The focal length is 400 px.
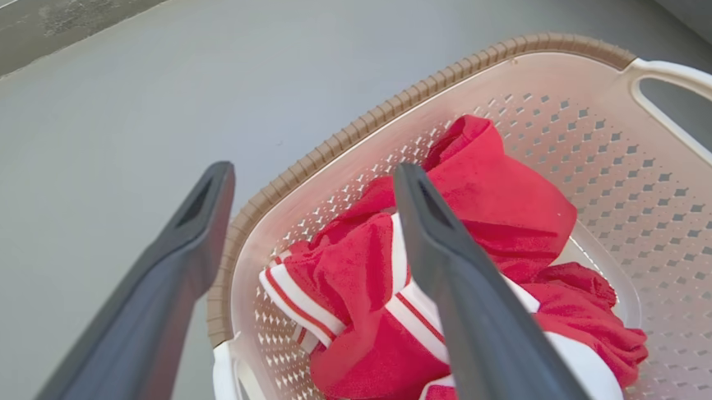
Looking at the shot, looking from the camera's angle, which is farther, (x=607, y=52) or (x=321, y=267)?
(x=607, y=52)

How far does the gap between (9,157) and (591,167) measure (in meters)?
0.525

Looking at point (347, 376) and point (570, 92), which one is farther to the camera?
point (570, 92)

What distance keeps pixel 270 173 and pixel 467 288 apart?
1.012ft

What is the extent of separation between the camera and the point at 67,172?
35.5 centimetres

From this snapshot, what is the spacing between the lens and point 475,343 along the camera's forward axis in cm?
7.0

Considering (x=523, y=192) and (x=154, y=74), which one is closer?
(x=523, y=192)

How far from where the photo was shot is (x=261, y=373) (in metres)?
0.184

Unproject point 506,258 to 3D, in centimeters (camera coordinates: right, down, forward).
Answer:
(9.7, 3.7, 28.3)

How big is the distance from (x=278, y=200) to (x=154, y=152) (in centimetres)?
23.0

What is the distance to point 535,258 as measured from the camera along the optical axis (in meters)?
0.289

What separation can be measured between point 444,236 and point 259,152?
312mm

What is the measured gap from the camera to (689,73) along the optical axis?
0.759ft

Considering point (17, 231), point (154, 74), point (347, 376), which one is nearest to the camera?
point (347, 376)

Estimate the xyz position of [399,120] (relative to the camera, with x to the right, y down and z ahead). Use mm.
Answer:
(25, -46, 233)

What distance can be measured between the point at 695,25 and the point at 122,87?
567 millimetres

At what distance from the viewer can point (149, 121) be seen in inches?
14.90

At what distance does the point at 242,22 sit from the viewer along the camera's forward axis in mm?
428

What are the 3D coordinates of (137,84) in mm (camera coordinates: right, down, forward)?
(-235, -124, 393)

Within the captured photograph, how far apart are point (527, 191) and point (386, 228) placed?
11.4 cm

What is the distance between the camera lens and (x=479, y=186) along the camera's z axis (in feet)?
0.800

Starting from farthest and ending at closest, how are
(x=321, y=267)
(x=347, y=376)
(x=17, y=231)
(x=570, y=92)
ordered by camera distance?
(x=17, y=231), (x=570, y=92), (x=347, y=376), (x=321, y=267)

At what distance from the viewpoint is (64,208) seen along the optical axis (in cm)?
34.3
